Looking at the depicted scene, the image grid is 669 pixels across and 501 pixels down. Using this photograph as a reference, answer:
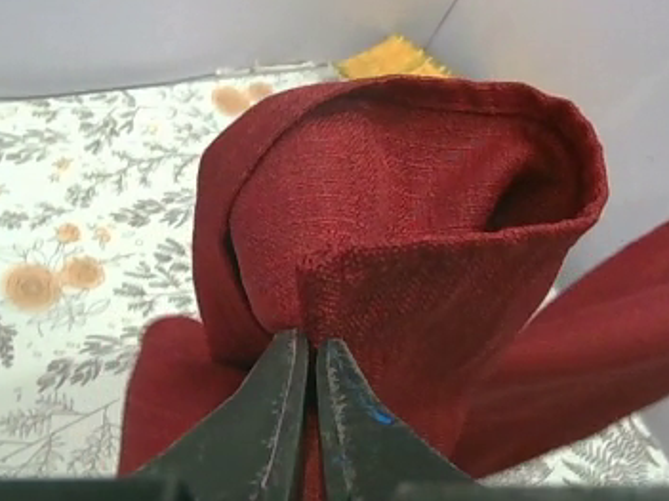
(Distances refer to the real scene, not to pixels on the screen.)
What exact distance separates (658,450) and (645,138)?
1.014ft

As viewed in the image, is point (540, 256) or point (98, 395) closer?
point (540, 256)

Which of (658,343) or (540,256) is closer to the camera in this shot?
(540,256)

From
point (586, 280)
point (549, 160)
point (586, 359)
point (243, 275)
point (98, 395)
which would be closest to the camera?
point (243, 275)

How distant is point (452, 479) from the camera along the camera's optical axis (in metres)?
0.078

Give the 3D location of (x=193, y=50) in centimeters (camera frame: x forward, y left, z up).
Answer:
(73.8, 13.9, 19.7)

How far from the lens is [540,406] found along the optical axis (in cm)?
29.9

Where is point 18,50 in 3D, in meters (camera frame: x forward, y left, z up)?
(0.629, 0.268, 0.170)

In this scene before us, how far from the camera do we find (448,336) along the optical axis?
16.9 cm

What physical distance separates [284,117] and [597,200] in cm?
7.3

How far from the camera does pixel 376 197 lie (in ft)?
0.539

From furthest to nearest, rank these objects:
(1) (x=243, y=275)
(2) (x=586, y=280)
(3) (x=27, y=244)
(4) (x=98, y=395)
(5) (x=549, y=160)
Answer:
(3) (x=27, y=244)
(4) (x=98, y=395)
(2) (x=586, y=280)
(5) (x=549, y=160)
(1) (x=243, y=275)

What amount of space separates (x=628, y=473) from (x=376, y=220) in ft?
2.115

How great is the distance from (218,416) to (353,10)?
76.7 cm

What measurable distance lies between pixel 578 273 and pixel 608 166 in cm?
12.4

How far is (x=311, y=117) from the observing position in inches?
6.40

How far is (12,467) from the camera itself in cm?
48.6

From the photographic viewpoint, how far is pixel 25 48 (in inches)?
24.81

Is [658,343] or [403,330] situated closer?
[403,330]

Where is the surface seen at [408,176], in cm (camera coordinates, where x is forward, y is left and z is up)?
(17.1, -1.7, 1.7)

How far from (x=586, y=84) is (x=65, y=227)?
0.534 metres

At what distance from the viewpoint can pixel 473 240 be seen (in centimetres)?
15.0

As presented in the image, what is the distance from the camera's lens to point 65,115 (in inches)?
26.07
